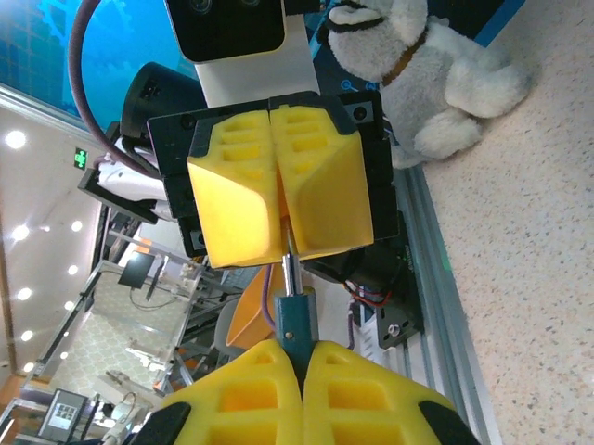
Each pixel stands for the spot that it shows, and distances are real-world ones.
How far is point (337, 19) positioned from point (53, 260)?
194.96 inches

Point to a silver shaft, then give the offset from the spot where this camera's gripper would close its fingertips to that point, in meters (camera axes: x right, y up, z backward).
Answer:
(290,271), offset (-0.003, 0.024, 0.005)

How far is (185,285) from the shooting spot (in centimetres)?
357.0

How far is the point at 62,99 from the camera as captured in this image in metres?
0.704

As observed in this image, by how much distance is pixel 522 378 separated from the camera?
27.2 cm

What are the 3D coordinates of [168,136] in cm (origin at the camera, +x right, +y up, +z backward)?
(-5.4, 3.7, -15.0)

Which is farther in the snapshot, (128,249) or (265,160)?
(128,249)

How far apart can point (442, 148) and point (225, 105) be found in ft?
1.224

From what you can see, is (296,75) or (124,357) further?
(124,357)

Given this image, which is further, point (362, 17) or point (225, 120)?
point (362, 17)

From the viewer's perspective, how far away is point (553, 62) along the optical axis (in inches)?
14.86

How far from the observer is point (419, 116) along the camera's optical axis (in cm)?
44.2

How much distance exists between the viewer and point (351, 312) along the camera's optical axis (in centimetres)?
54.1

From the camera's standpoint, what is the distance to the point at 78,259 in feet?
14.501

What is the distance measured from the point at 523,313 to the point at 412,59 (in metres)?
0.290

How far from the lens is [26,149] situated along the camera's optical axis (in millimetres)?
3601

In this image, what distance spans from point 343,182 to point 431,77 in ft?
1.234

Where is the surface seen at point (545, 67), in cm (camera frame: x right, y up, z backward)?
(26.4, 17.0, -38.4)
